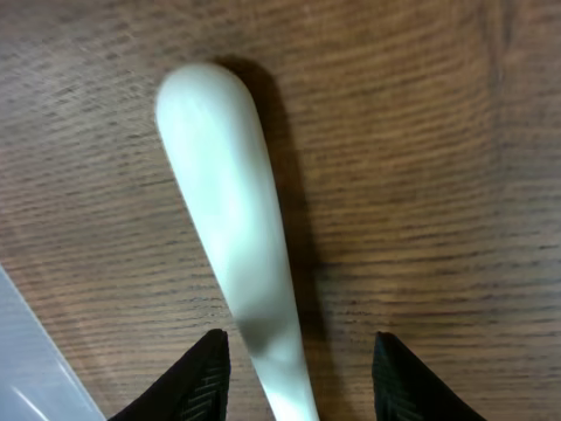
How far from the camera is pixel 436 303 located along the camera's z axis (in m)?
0.09

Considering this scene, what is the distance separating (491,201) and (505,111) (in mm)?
19

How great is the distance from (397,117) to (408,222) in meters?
0.02

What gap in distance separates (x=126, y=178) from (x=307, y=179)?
0.04m

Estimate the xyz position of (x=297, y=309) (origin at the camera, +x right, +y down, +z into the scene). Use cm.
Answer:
(0.5, 2.6, 10.1)

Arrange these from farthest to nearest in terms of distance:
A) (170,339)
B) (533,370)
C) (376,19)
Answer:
1. (170,339)
2. (533,370)
3. (376,19)

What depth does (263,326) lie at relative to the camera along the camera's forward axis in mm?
92

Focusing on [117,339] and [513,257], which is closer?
[513,257]

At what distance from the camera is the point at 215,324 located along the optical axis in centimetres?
10.9

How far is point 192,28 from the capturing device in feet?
0.25

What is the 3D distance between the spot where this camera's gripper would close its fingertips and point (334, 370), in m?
0.02

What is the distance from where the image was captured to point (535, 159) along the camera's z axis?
7.3 cm

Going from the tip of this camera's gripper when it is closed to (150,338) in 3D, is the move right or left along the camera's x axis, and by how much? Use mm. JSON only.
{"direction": "left", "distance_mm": 44}

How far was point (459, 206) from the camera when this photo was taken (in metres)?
0.08

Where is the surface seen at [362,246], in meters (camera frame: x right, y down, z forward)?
(0.020, 0.008, 0.089)

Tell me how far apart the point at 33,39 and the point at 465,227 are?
0.342 feet

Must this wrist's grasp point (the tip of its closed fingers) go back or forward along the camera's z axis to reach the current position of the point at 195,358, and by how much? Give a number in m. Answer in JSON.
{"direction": "back", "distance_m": 0.019}

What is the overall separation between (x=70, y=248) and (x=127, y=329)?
29 mm

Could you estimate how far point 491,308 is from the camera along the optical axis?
0.290 feet

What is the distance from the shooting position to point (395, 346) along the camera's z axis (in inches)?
3.15

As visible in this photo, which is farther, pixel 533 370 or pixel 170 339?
pixel 170 339

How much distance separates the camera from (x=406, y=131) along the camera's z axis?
0.08 metres

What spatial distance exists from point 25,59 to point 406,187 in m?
0.09

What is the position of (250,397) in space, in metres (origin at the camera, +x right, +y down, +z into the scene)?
(-0.009, 0.058, 0.119)

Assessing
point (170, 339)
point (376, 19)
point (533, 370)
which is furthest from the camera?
point (170, 339)

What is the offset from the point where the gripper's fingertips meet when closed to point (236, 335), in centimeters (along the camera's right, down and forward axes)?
(-1.7, 0.1, 1.4)

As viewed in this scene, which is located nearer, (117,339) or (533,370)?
(533,370)
